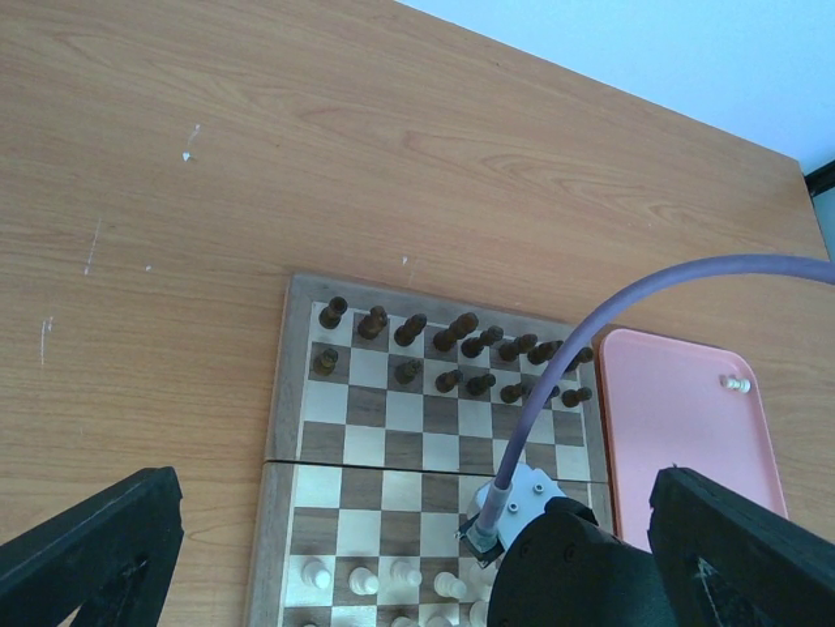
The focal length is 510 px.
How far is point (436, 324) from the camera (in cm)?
43.1
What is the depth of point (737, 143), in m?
0.775
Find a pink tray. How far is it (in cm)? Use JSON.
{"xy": [671, 412], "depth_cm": 52.5}
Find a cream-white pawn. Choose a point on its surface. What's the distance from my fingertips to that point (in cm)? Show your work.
Where the fingertips would meet: pixel (416, 500), depth ≈ 9.5 cm
Cream-white pawn: pixel (448, 584), depth ≈ 34.6 cm
Ahead = object depth − fingertip depth = 34.6 − 9.5 = 25.1 cm
Right of the fingertips ≈ 2.4 cm
Down from the fingertips ≈ 14.8 cm
Distance = √(ahead² + right² + down²) = √(25.1² + 2.4² + 14.8²) = 29.2 cm
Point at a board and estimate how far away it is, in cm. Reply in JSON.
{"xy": [360, 443], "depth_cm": 37.2}
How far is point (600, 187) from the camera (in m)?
0.615
